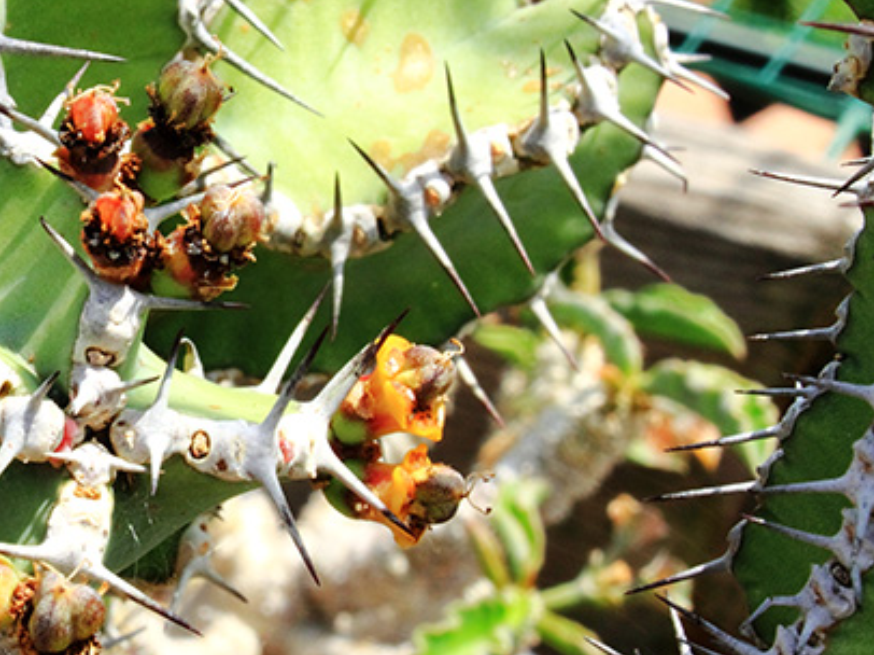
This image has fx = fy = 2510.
Measured from the camera, the green fleshy stem segment at (420, 272) is 16.7 inches away.
Going straight from the green leaf at (470, 640) to the green fleshy stem segment at (420, 272) covers 7.2 inches.
The point at (377, 9) lies at roughly 16.7 inches from the camera.
The camera depth at the green leaf at (470, 640) is 23.0 inches.
The depth of the point at (707, 528) is 25.8 inches.
In the real scene, the point at (707, 528) and the point at (590, 423) are separated by 1.8 inches, point to point.
By my estimate, the point at (431, 18) is 16.8 inches from the camera.
As the crow flies, the point at (431, 18) to the point at (377, 9) is 0.4 inches.
